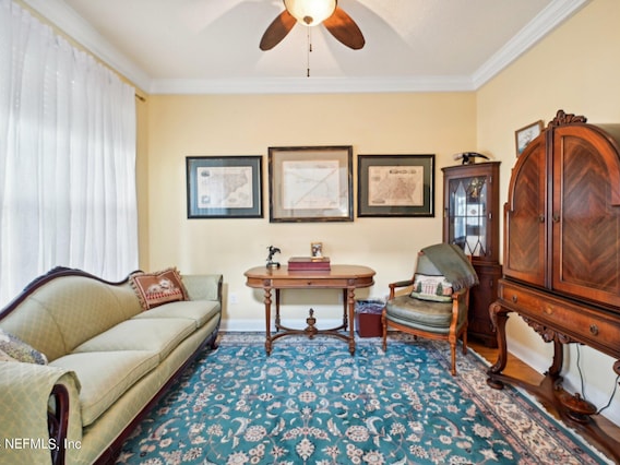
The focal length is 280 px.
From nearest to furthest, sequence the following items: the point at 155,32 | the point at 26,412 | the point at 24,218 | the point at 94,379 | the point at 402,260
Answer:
the point at 26,412 < the point at 94,379 < the point at 24,218 < the point at 155,32 < the point at 402,260

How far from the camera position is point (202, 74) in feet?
9.80

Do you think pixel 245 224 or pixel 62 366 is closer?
pixel 62 366

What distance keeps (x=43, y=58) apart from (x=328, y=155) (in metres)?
2.41

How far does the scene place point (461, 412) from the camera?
1.83 meters

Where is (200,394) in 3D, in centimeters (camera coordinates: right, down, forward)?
(-81, 120, 204)

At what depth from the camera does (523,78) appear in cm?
250

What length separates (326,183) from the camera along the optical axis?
10.4ft

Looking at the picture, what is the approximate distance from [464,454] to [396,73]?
10.8 feet

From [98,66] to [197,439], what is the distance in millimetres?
2948

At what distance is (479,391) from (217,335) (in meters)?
2.49

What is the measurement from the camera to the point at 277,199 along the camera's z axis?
3.19m

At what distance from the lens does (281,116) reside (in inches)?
125

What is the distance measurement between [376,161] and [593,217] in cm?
204

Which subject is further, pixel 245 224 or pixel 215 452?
pixel 245 224

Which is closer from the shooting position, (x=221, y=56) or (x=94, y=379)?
(x=94, y=379)

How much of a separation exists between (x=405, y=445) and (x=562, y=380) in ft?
4.76

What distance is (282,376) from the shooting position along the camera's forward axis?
2279 millimetres

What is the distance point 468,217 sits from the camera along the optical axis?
2912mm

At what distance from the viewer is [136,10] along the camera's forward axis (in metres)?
2.05

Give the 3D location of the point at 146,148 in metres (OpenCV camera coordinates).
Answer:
(-1.88, -0.96, 3.17)

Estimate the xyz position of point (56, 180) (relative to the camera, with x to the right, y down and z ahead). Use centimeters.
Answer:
(-179, -37, 194)

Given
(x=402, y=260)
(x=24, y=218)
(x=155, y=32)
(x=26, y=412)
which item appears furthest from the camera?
(x=402, y=260)
